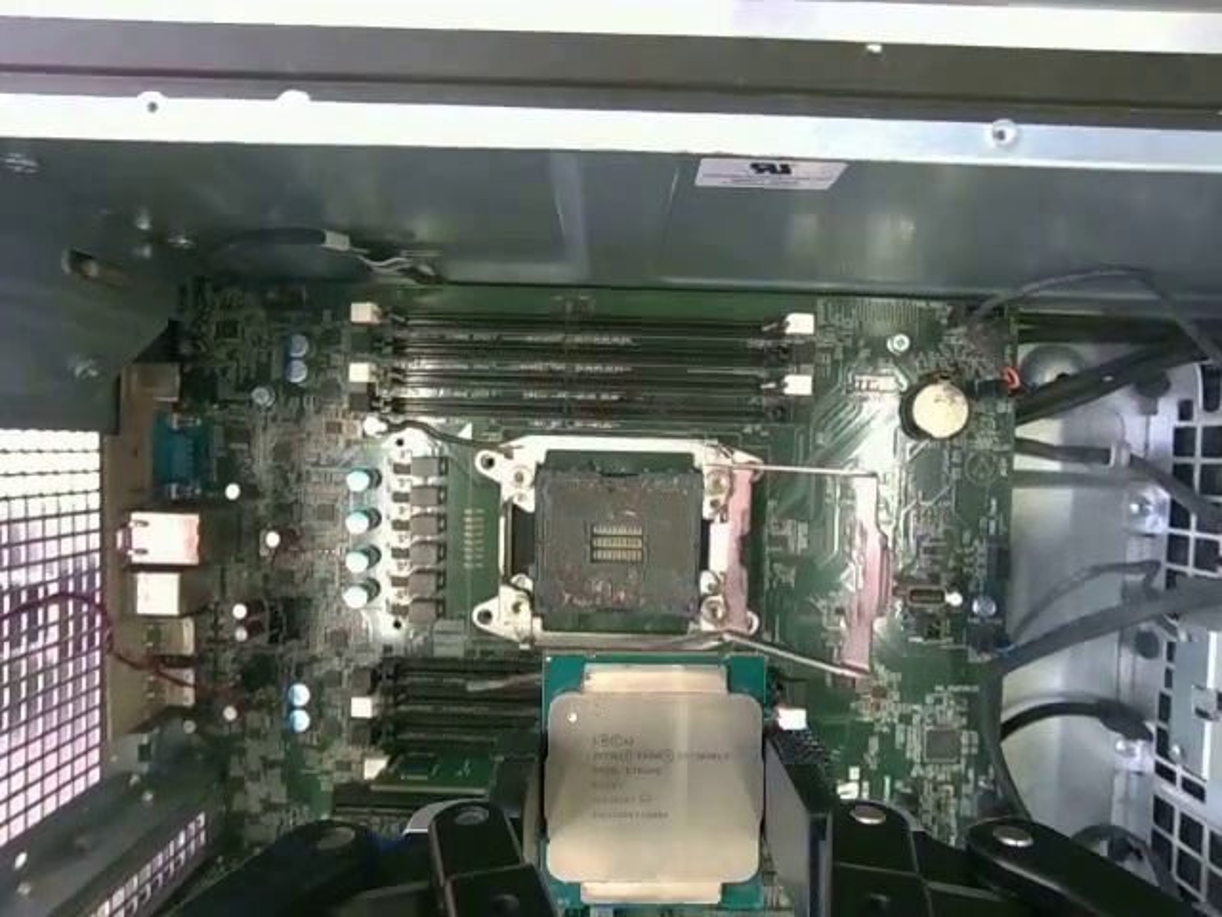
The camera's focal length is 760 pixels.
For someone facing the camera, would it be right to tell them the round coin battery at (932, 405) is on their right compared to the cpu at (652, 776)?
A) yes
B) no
B
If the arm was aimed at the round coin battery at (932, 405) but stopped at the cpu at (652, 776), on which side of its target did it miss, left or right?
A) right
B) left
B
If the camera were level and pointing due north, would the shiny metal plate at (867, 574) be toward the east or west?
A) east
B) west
A
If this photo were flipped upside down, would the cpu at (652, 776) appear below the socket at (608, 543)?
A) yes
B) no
B
